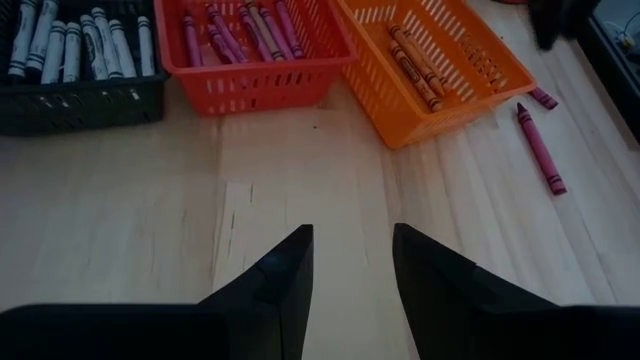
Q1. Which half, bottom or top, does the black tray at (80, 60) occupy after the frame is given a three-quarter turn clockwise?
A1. bottom

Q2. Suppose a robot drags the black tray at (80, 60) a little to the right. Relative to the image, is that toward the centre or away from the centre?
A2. toward the centre

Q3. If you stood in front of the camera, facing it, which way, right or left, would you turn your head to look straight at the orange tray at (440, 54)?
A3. left

